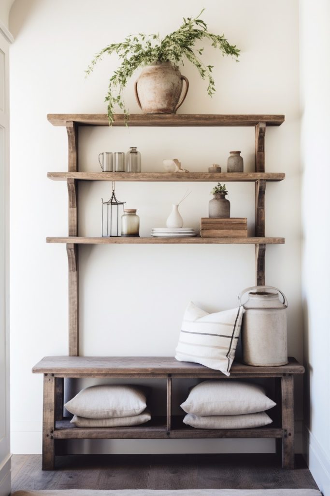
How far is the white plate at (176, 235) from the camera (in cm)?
265.0
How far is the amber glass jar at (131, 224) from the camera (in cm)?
268.2
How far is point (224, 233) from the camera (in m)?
2.66
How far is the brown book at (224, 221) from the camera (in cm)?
265.8
